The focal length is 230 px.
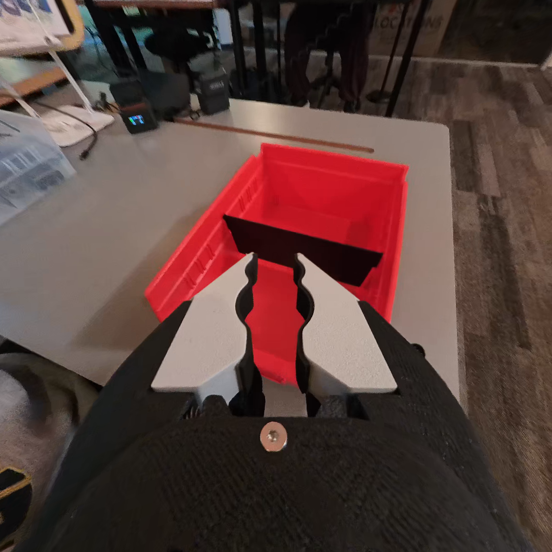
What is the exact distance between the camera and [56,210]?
444mm

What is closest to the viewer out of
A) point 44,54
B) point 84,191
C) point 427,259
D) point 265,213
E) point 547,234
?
point 427,259

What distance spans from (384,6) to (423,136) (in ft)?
10.82

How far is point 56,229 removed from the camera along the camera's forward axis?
414mm

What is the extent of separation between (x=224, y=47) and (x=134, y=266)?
4.05 metres

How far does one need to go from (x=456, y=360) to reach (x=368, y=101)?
2.77 m

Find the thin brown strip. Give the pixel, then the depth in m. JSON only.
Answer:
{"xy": [275, 136], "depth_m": 0.564}

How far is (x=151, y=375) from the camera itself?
0.07 m

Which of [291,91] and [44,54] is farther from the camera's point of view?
[291,91]

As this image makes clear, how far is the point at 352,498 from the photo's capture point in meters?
0.04

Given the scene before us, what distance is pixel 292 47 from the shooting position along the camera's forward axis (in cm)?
169.0

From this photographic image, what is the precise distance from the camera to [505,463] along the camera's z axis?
2.480 ft

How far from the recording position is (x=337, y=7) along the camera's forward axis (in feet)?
4.15

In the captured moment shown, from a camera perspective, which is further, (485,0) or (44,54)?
(485,0)

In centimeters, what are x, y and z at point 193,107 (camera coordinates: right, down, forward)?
(-23.9, -48.9, 67.2)

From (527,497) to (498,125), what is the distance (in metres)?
2.49

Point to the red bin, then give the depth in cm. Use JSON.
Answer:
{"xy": [328, 185], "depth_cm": 35.8}

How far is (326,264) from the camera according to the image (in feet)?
0.98

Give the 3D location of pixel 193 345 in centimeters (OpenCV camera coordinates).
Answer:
(-2.7, 2.3, 7.6)
